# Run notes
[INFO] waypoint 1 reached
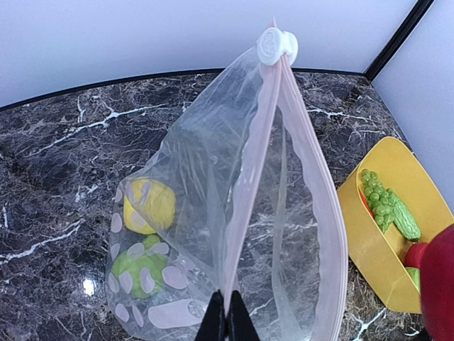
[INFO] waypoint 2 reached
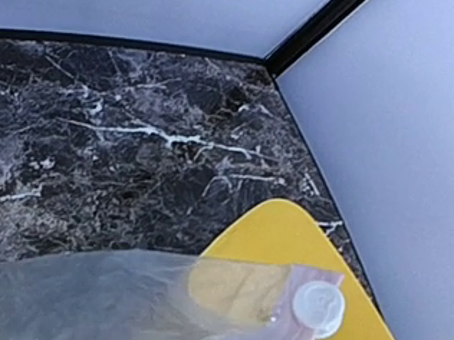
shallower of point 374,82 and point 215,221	point 215,221
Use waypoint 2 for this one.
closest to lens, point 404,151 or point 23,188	point 23,188
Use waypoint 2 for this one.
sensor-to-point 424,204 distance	74 cm
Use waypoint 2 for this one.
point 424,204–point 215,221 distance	36 cm
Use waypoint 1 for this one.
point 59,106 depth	41 cm
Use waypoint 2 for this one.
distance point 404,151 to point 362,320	35 cm
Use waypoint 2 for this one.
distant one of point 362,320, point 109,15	point 109,15
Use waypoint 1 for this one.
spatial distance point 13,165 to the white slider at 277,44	47 cm
